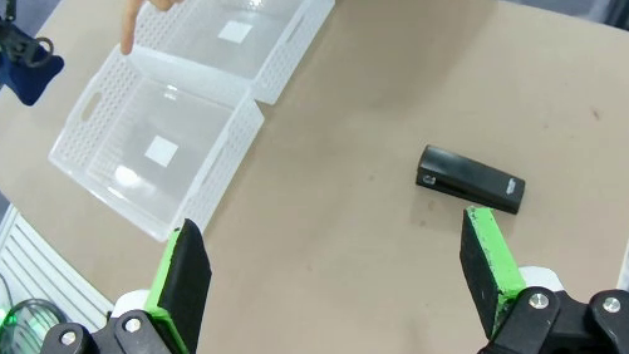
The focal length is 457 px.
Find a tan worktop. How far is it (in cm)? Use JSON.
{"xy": [351, 121], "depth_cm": 56.5}
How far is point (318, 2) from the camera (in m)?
0.61
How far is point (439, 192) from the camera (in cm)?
49.9
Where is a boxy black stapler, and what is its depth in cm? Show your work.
Pixel: (470, 179)
Edges: (418, 163), (522, 196)
Apparent size = √((522 − 418)² + (196 − 163)²) = 109 px
Physical size ≈ 11.3 cm
Depth = focal length × physical size ÷ apparent size = 457 × 11.3 ÷ 109 = 47.4 cm
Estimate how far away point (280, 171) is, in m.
0.55
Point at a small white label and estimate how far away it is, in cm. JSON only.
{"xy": [162, 148], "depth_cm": 60.2}
